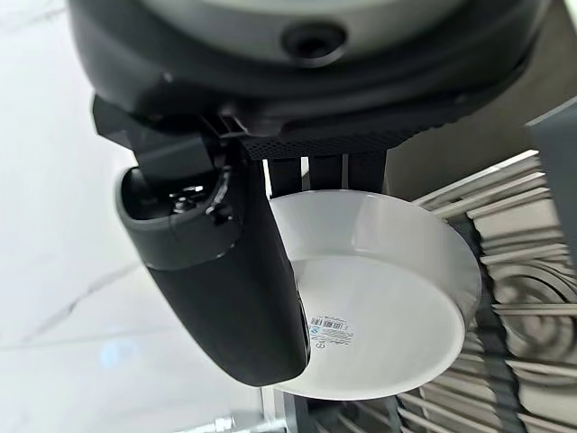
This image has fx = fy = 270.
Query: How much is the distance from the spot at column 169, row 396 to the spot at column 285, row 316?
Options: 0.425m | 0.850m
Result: 0.425m
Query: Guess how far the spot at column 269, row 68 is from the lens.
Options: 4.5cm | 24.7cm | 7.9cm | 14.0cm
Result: 4.5cm
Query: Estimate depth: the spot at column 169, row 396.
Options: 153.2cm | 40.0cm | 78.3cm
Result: 40.0cm
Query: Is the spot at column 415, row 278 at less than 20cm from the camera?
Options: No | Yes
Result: Yes
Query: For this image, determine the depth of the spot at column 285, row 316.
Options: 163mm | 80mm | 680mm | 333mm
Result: 80mm
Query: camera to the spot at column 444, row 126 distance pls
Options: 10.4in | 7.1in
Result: 7.1in
